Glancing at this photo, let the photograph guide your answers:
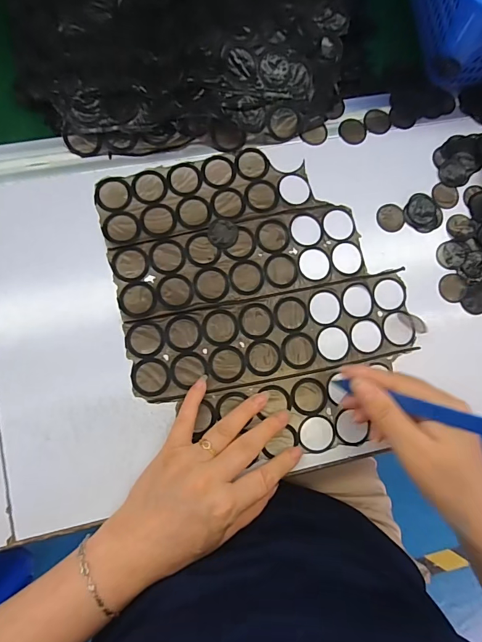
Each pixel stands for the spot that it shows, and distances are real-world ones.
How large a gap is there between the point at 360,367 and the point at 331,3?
335 millimetres

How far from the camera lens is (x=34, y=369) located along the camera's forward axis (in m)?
0.331

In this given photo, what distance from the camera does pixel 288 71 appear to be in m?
0.354

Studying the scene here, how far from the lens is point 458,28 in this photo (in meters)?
0.334

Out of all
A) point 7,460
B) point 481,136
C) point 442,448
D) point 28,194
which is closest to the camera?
point 442,448

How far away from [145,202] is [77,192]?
2.42 inches

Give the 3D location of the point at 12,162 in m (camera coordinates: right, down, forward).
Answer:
(-0.207, -0.143, 0.351)

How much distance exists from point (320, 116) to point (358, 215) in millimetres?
101

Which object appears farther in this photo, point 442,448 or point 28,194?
point 28,194

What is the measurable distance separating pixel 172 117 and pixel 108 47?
0.285 feet

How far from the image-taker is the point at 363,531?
1.213 ft

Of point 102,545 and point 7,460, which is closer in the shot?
point 102,545

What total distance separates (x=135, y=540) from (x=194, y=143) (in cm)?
34.3

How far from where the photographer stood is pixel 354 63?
0.398 m

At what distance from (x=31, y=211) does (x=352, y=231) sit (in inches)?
11.66

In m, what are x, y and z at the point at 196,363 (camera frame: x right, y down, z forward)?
(-0.039, 0.037, 0.343)

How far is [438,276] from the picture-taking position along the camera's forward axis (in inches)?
14.73

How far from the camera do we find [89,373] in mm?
334

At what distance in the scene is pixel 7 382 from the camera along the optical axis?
32.7cm

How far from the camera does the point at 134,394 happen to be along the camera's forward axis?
334 millimetres

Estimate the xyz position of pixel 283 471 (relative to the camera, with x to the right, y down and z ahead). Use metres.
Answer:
(0.035, 0.122, 0.316)

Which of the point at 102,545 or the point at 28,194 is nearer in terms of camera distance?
the point at 102,545

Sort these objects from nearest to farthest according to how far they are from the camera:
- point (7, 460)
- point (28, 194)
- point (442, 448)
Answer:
point (442, 448) < point (7, 460) < point (28, 194)
